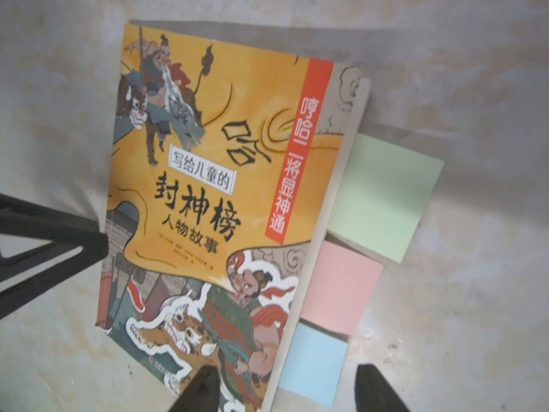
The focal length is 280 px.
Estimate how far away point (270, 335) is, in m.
0.187
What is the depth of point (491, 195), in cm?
14.0
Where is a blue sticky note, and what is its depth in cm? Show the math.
Position in the image: (313, 364)
Opposite edges: (288, 355), (341, 371)
Size in the image = √((341 − 288)² + (371 − 355)²) = 55 px
Physical size ≈ 3.6 cm
Distance = focal length × physical size / size in the image = 280 × 3.6 / 55 = 18.3 cm
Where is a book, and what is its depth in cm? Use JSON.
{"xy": [200, 211], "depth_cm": 19.1}
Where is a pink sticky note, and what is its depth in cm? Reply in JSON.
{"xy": [341, 289], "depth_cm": 17.4}
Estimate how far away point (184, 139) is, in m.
0.186
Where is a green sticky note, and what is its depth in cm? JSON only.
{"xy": [385, 197], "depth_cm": 15.6}
